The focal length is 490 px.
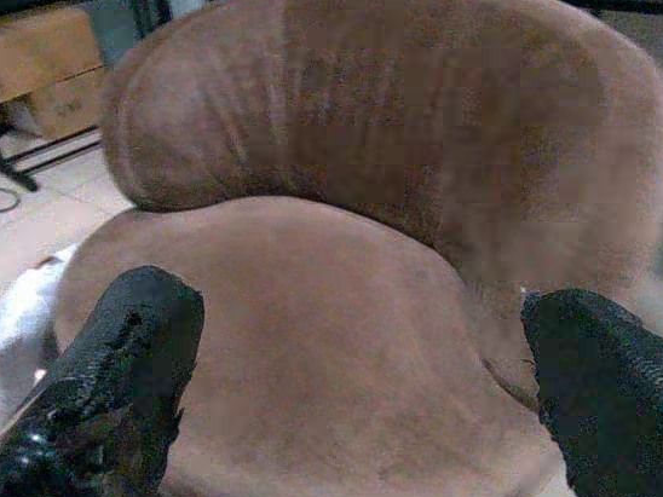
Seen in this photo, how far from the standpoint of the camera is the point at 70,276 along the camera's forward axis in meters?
0.763

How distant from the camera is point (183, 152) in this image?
0.856m

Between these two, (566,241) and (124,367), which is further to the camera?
(566,241)

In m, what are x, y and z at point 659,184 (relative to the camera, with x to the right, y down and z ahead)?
(0.332, -0.065, 0.496)

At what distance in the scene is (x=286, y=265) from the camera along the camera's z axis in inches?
28.65

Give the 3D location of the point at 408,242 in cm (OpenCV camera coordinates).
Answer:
(12.8, -0.9, 82.1)

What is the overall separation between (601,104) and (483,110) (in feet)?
0.531

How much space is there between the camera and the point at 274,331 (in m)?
0.620

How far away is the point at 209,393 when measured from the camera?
56.1 cm

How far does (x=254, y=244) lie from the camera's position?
772mm

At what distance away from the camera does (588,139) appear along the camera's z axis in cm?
54.2

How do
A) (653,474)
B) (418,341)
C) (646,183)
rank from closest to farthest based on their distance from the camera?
(653,474), (646,183), (418,341)

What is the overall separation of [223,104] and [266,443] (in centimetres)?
58.2

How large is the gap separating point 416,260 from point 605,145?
12.82 inches

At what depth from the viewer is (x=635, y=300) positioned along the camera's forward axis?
0.472 m

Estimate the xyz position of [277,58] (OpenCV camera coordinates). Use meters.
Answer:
(-0.093, -0.326, 0.844)

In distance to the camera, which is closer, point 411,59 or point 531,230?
point 531,230

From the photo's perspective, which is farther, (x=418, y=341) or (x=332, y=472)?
(x=418, y=341)

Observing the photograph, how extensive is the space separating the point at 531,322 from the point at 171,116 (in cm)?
82.3

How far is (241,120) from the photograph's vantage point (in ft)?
2.854

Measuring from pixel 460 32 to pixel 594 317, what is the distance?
0.734 m

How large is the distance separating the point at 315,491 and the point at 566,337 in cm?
47.1

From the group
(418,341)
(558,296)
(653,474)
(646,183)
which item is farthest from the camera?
(418,341)
